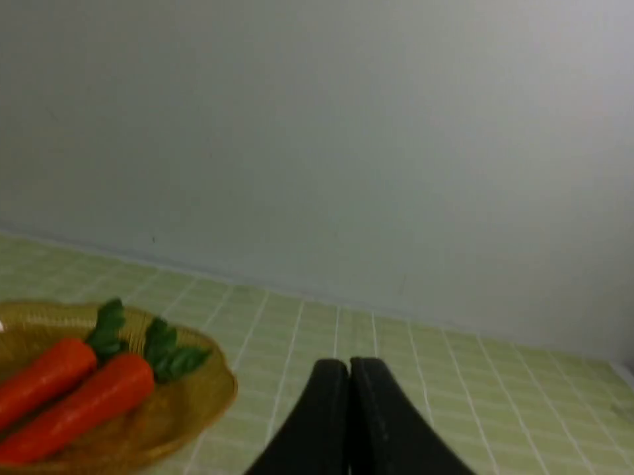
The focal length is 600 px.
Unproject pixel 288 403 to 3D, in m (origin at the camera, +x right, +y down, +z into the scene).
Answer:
(-0.027, 0.155, 0.555)

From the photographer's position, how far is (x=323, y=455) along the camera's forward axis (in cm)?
8.0

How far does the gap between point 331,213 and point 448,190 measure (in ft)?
0.50

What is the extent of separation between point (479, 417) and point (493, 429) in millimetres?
20

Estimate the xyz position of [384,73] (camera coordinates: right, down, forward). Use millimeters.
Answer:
(82, -198, 725)

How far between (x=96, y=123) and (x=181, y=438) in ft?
1.57

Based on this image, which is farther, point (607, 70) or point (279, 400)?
point (607, 70)

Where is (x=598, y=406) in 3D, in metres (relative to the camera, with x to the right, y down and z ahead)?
(0.327, 0.196, 0.688)

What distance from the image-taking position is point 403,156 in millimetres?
758

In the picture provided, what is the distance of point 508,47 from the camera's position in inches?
27.87

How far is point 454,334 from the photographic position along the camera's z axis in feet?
2.69

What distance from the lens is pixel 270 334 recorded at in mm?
701

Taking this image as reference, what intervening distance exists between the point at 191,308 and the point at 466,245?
0.36 metres

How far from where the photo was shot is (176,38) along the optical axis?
72.4cm

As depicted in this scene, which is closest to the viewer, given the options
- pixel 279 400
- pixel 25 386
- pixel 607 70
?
pixel 25 386

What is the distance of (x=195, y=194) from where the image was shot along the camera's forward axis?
31.09 inches

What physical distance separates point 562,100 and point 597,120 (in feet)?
0.17

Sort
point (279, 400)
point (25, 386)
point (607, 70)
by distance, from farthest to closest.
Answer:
point (607, 70)
point (279, 400)
point (25, 386)

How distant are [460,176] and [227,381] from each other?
0.42m

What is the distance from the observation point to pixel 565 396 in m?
0.69

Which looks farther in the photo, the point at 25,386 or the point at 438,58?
the point at 438,58

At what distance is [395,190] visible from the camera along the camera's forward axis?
2.539ft
